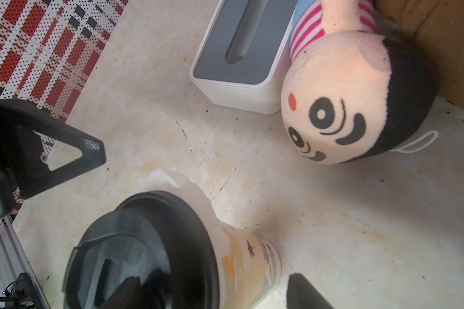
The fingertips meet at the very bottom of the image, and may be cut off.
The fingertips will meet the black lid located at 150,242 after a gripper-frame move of 28 millimeters left, 15 millimeters up and 13 millimeters forward.
